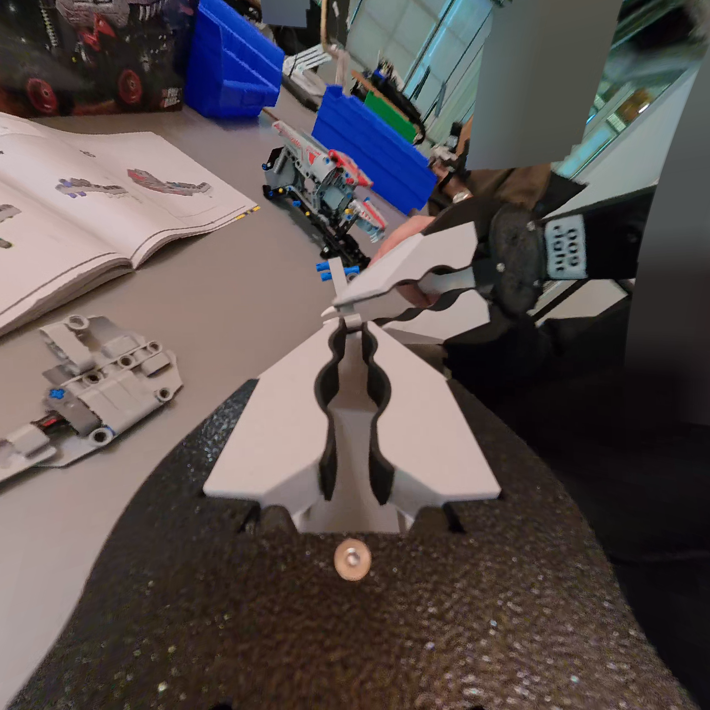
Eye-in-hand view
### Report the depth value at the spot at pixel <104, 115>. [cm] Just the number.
29.3

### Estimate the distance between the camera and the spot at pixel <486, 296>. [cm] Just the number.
20.0

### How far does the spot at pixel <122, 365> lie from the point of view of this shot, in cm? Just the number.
15.2

